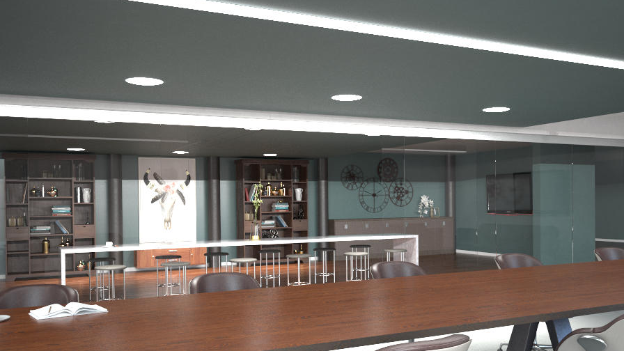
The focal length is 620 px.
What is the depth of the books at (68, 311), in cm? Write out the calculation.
Endpoints: (29, 314), (101, 306)
Actual size ≈ 31.9 cm
Apparent size = √((101 - 29)² + (314 - 306)²) = 72 px
Depth = focal length · actual size / apparent size = 620 · 31.9 / 72 = 274.7 cm
